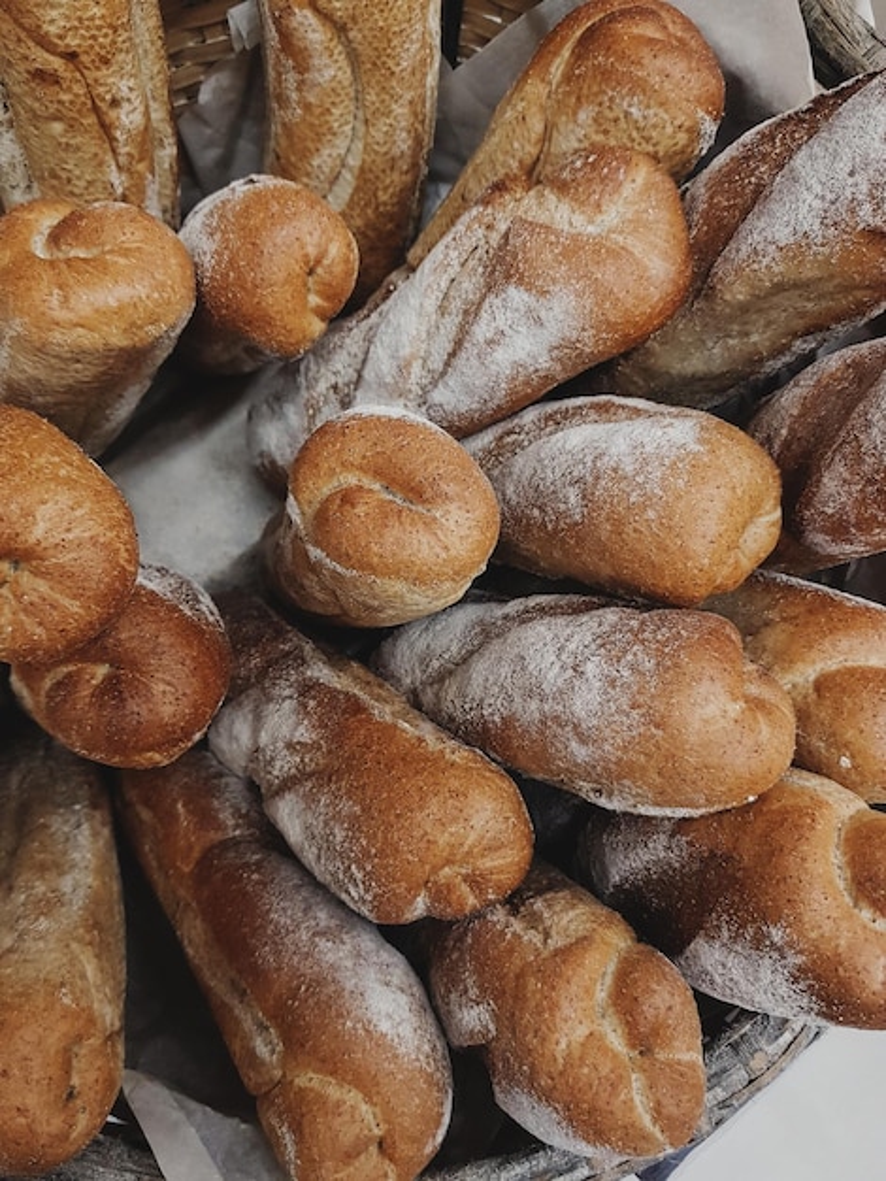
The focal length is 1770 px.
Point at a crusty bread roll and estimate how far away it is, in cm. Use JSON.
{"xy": [496, 308], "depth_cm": 64.3}
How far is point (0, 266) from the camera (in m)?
0.58
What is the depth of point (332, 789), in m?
0.61
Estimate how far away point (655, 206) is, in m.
0.62
